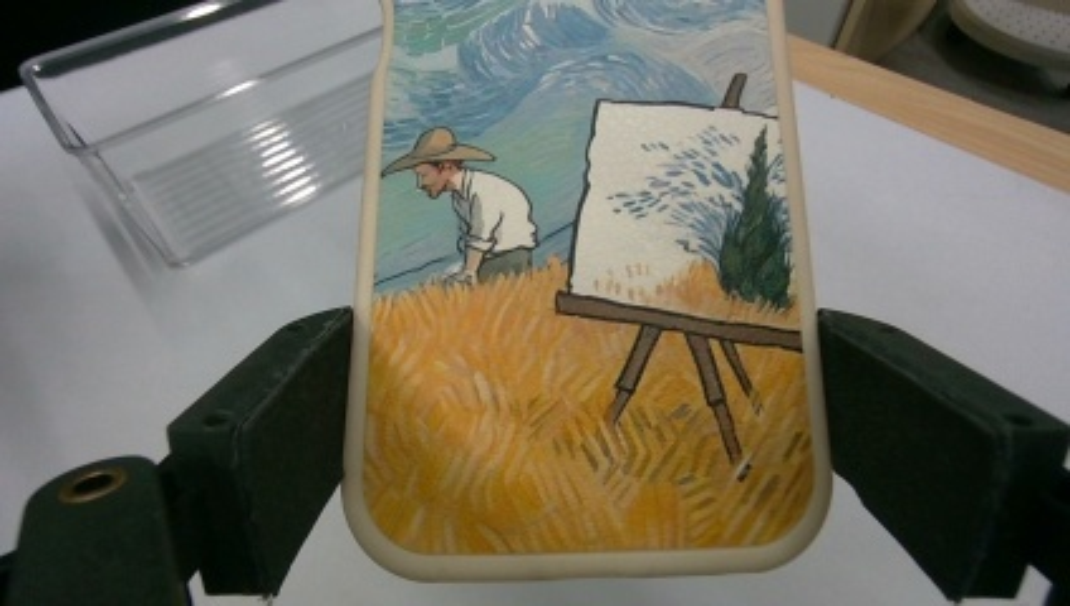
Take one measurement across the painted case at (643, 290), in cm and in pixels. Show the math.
Actual span ~ 7.1 cm
Opposite edges: (357, 290), (811, 290)
Span in the image = 811 - 357 = 454 px
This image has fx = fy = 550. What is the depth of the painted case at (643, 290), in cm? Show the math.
Depth = focal length * actual span / span in the image = 550 * 7.1 / 454 = 8.6 cm
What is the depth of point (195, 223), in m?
0.285
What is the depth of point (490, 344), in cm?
8.2
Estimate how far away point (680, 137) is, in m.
0.088
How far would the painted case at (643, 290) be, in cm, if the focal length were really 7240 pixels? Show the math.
Depth = focal length * actual span / span in the image = 7240 * 7.1 / 454 = 113.2 cm
